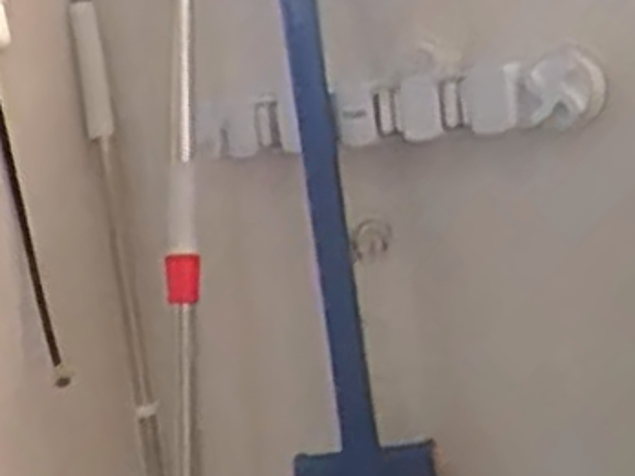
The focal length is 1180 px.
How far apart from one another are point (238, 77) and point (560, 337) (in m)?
0.38

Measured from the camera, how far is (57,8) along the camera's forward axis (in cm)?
122.4

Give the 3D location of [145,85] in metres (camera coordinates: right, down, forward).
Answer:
(-0.167, -0.148, 1.145)

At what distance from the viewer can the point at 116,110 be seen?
120.9cm

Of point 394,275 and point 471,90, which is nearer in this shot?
point 471,90

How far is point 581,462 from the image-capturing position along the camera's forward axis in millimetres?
961

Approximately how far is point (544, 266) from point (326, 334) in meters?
0.20

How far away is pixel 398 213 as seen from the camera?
1117mm

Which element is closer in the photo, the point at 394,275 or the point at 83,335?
the point at 394,275

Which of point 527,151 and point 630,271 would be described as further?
point 527,151

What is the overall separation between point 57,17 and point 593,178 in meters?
0.61

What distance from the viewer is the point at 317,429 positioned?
1.05 metres

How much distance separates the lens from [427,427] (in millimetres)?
1114

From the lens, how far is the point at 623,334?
86.5 centimetres

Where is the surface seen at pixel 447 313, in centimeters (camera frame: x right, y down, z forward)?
(11.7, 6.8, 106.4)

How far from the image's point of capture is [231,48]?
3.598 ft

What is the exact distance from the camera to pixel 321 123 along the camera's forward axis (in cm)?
101.5

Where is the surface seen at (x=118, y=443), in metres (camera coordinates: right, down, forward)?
(-0.205, 0.212, 1.208)

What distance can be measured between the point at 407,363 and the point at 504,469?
138mm

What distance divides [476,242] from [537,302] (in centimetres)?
9.5

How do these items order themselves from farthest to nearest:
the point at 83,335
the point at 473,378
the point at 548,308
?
1. the point at 83,335
2. the point at 473,378
3. the point at 548,308

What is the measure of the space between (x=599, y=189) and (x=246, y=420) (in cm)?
45.5

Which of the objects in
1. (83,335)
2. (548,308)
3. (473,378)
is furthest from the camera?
(83,335)
